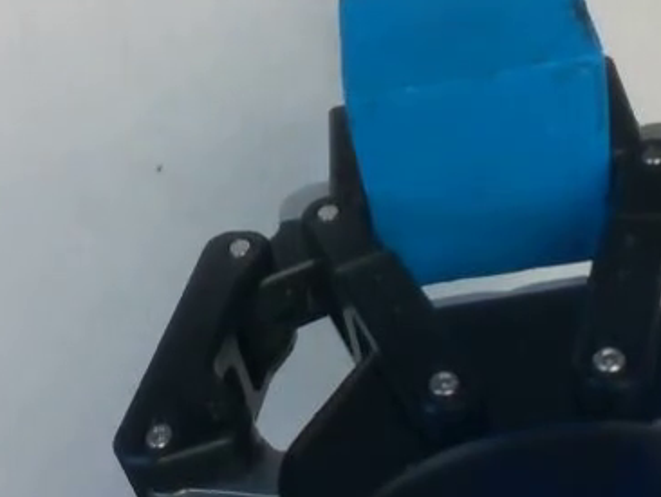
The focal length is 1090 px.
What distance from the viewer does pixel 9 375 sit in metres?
0.511

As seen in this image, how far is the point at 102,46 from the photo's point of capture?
43.7 centimetres

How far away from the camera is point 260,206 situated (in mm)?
457

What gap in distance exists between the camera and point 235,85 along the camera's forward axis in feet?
1.431

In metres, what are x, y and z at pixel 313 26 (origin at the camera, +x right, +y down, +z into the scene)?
(-0.007, -0.084, 0.421)

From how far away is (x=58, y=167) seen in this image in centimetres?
46.2

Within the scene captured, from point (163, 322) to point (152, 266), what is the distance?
0.028 meters

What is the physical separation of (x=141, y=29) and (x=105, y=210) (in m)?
0.081

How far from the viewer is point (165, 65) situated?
17.17 inches

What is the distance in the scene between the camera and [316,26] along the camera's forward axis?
42.1 centimetres

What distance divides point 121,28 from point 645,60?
0.199 m

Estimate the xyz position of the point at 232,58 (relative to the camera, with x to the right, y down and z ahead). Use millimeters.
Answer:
(-38, -74, 431)

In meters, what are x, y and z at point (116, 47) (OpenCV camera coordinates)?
(-0.085, -0.079, 0.436)

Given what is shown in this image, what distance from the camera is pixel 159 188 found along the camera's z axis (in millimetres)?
460

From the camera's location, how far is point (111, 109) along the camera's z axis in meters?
0.447

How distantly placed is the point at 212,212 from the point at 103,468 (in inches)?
5.99
